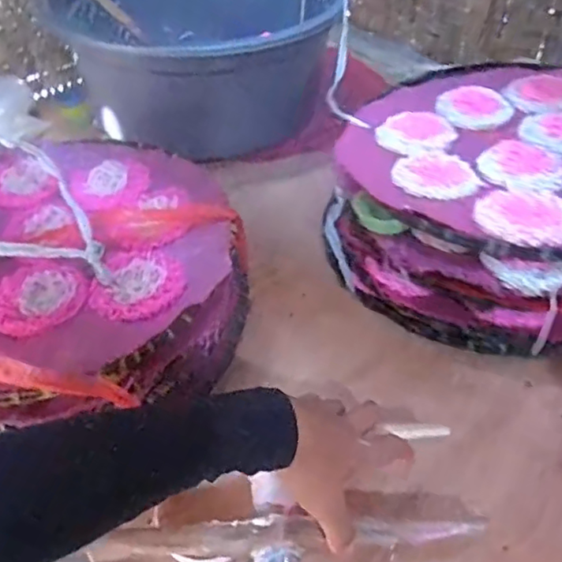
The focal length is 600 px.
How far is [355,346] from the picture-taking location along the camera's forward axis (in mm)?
602

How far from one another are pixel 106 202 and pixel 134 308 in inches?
6.02

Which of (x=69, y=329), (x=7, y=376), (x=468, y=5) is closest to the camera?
(x=7, y=376)

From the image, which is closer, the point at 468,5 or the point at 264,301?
the point at 264,301

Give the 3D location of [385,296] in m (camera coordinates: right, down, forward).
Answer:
(0.103, 0.015, 0.590)

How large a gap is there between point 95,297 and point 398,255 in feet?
0.869

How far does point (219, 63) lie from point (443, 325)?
41.1cm

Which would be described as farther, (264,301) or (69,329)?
(264,301)

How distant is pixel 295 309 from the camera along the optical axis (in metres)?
0.636

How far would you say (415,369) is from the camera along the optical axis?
1.901 feet

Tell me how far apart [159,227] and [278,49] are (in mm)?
342

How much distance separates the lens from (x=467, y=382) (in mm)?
564

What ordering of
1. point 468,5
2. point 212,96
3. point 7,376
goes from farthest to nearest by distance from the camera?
point 468,5 → point 212,96 → point 7,376

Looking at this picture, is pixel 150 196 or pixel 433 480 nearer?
pixel 433 480

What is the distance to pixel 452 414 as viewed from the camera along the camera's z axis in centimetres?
54.2

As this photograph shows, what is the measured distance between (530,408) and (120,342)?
1.211ft

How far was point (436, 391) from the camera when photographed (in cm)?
56.0

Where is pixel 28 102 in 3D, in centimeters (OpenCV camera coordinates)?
(-39.2, -27.7, 92.5)

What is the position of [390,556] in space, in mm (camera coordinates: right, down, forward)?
(84, 211, 453)

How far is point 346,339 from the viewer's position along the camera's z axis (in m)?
0.610

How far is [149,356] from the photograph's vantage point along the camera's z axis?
17.71 inches

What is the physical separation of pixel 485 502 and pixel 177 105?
0.557 m

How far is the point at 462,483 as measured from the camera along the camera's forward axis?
0.495 m
